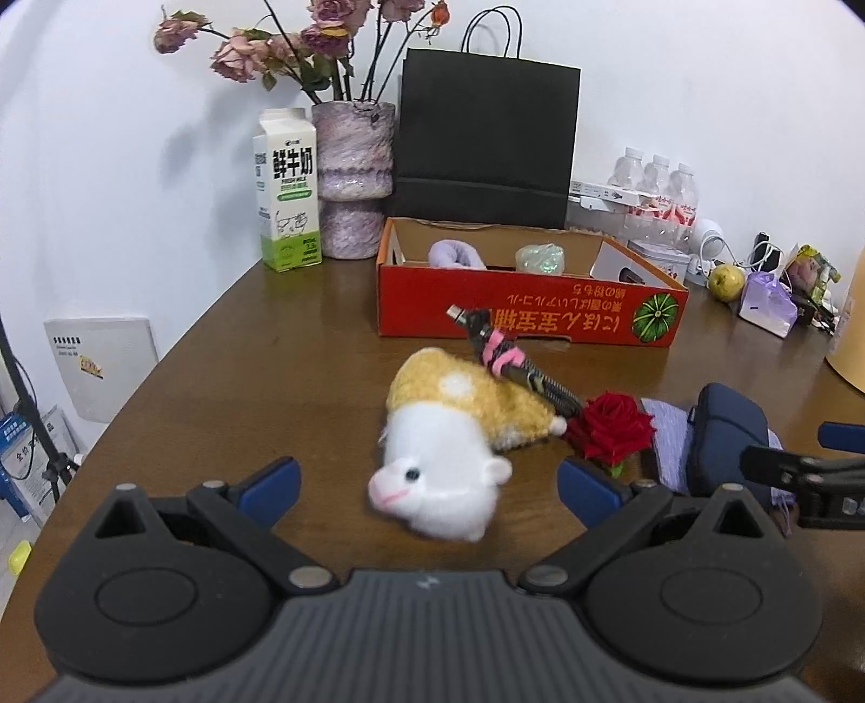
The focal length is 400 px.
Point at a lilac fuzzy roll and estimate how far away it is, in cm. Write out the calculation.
Location: (448, 252)
Edges: (429, 252), (479, 255)
Span in pixels = sqrt((479 - 429)^2 + (255 - 252)^2) = 50 px
Actual span ≈ 5.3 cm
Distance = focal length * actual span / span in pixels = 400 * 5.3 / 50 = 42.4 cm
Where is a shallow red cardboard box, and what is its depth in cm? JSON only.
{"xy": [590, 303], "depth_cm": 36.5}
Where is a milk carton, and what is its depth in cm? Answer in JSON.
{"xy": [286, 174], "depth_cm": 47.4}
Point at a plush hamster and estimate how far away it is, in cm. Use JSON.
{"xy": [439, 479], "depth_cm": 17.8}
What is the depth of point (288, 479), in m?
0.123
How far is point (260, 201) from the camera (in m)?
0.508
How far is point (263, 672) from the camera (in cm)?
3.6
